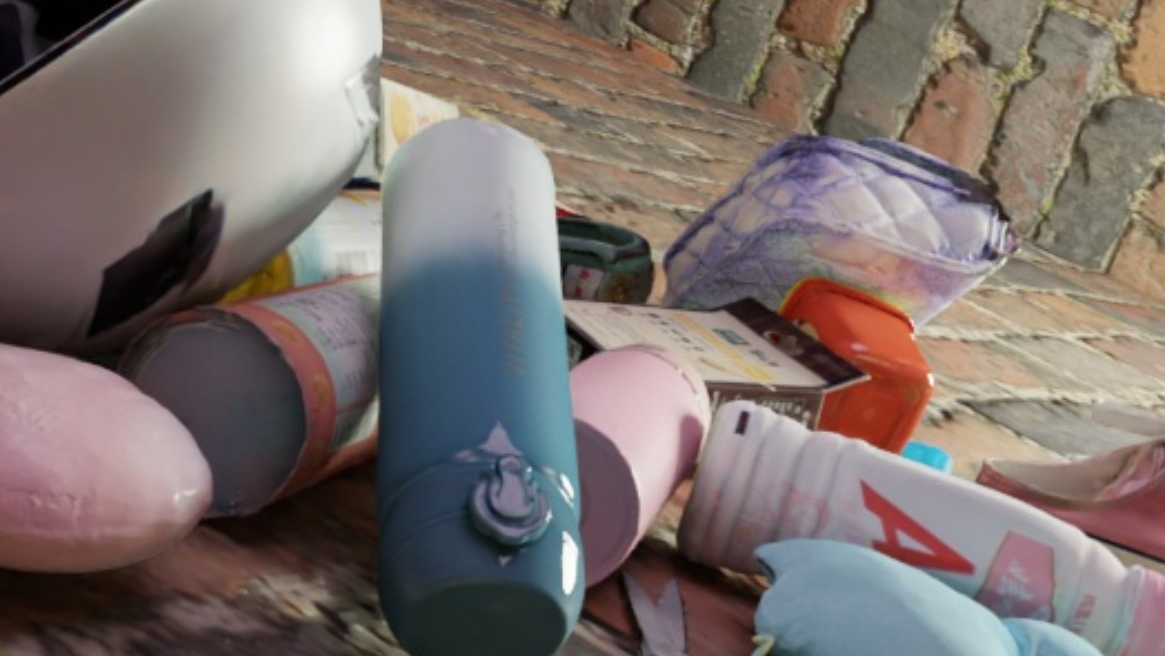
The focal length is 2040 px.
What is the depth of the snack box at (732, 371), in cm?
97.2
